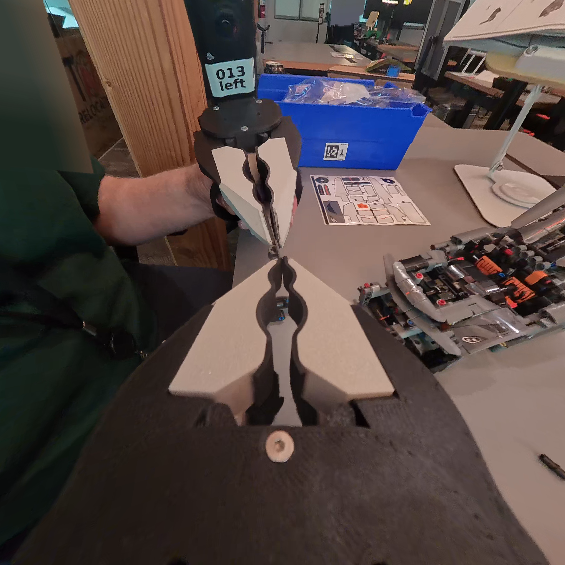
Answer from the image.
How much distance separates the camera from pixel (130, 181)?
33.3 cm
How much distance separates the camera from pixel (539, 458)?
17.0 cm
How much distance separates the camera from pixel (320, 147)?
42.9 cm
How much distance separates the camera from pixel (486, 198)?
40.7 cm
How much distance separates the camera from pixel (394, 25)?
490.7 cm
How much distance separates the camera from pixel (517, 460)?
17.0 cm
